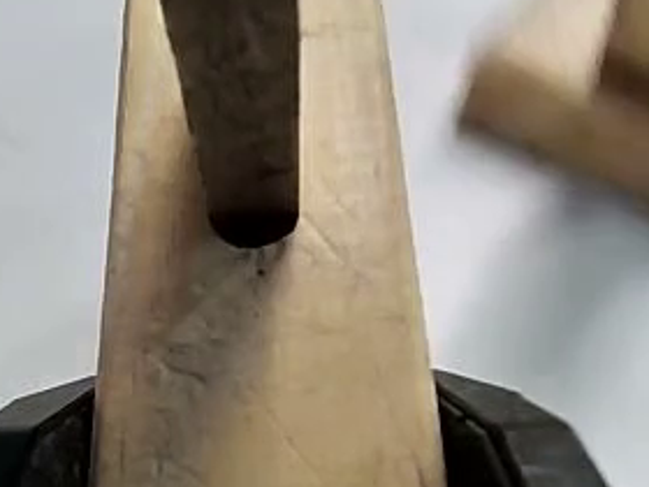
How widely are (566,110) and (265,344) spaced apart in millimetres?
167

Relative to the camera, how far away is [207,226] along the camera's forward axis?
0.091 m

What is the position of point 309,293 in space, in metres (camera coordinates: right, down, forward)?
(-0.002, 0.006, 0.087)

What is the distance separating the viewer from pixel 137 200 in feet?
0.309

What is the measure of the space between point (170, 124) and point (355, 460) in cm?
5.3

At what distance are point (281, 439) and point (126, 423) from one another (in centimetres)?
1.8

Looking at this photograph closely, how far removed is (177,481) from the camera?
0.072 m

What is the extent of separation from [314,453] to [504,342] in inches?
4.22

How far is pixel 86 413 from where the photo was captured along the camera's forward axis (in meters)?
0.079

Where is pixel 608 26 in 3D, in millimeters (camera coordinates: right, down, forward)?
(77, -58, 217)

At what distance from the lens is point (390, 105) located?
0.354 ft

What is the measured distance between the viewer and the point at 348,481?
0.243 feet

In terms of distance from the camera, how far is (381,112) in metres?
0.105

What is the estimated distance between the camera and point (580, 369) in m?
0.171

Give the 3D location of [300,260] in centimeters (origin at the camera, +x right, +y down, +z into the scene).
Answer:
(-0.3, 0.2, 8.9)

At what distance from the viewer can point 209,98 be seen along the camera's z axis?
7.0 centimetres

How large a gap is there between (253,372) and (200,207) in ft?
0.080

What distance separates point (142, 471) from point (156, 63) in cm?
6.1
